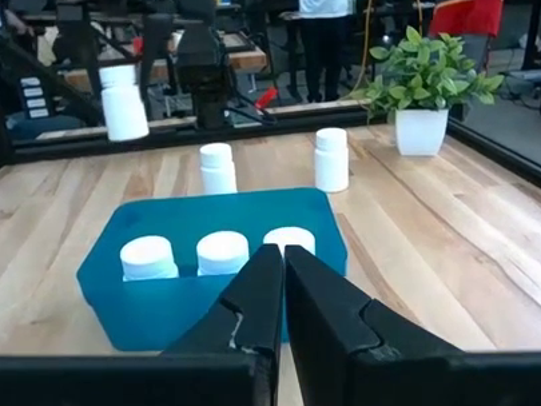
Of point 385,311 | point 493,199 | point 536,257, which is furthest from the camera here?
point 493,199

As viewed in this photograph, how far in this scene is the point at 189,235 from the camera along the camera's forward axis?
0.402 m

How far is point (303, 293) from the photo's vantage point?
84 mm

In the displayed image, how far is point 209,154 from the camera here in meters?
0.485

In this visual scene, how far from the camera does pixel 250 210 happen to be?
394 mm

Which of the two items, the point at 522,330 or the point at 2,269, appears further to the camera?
the point at 2,269

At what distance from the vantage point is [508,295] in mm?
348

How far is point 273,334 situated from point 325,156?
462 millimetres

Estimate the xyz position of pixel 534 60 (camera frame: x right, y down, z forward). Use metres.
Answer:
(2.177, -1.174, 3.656)

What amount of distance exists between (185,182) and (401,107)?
306mm

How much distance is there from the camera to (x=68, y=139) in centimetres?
74.5

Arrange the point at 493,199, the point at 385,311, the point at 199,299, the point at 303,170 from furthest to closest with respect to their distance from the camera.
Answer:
the point at 303,170 → the point at 493,199 → the point at 199,299 → the point at 385,311

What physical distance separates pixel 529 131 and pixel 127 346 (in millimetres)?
3176

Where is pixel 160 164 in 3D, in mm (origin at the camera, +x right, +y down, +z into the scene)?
(-169, -59, 661)

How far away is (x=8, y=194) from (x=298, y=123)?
46.4 cm

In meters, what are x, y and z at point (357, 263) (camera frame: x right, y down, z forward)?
(0.078, 0.054, 0.398)

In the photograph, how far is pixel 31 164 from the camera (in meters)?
0.704

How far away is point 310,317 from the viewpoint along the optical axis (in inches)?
3.21

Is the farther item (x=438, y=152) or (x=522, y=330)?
(x=438, y=152)

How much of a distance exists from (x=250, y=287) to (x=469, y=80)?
0.567 meters

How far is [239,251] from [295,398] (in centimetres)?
9.9

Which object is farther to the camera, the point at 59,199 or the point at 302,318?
the point at 59,199

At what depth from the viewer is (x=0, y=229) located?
50.4 centimetres
